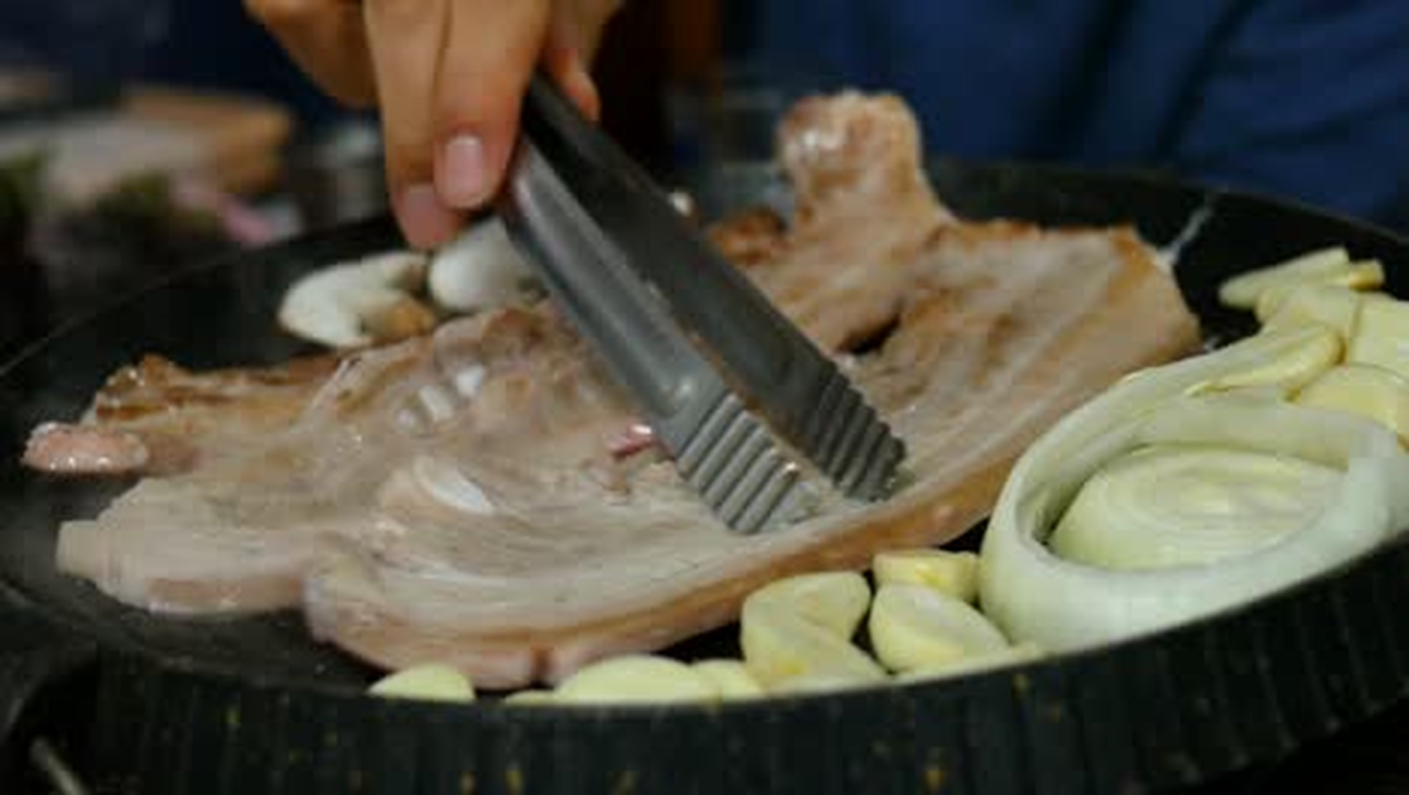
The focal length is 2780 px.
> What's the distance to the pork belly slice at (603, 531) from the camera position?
56.4 cm
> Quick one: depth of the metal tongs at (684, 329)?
58.7 cm
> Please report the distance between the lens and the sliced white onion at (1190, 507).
52.7 cm
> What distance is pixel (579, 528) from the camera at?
56.7 cm
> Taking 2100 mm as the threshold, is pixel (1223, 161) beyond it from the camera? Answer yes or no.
no
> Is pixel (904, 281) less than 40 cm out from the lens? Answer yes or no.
no
